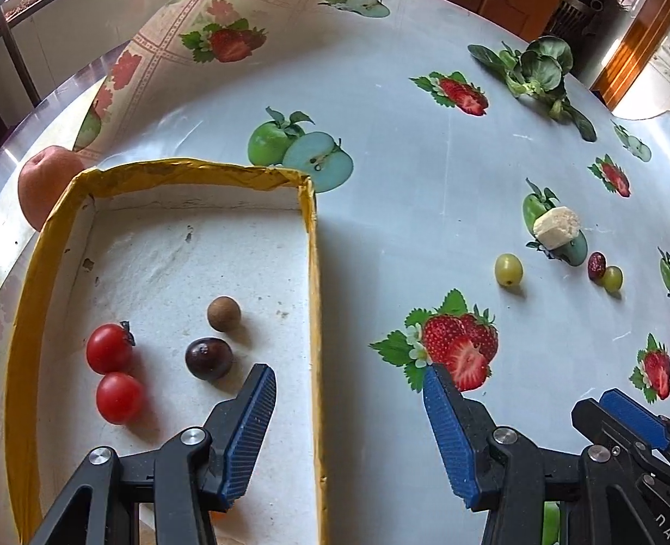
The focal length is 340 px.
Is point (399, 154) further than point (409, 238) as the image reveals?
Yes

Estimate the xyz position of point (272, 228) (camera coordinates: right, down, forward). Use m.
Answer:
(-0.045, -0.031, 0.236)

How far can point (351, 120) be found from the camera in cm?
27.8

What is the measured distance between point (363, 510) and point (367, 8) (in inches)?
19.84

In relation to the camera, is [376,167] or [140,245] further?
[376,167]

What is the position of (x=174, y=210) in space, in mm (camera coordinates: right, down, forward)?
(-121, -48, 231)

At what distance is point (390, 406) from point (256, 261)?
129 mm

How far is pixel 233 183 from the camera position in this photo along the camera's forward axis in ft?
0.73

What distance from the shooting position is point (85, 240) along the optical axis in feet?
0.68

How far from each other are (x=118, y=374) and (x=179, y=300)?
0.07 meters

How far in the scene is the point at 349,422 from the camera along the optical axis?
18.6 cm

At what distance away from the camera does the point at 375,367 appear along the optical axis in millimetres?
204

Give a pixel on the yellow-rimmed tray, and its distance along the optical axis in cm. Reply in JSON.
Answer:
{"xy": [312, 307], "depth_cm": 18.2}

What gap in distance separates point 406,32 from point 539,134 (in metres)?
0.20

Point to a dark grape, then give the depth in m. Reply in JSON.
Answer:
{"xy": [208, 357], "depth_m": 0.170}

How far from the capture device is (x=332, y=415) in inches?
7.35

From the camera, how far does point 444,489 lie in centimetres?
16.8

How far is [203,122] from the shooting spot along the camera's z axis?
0.27 metres
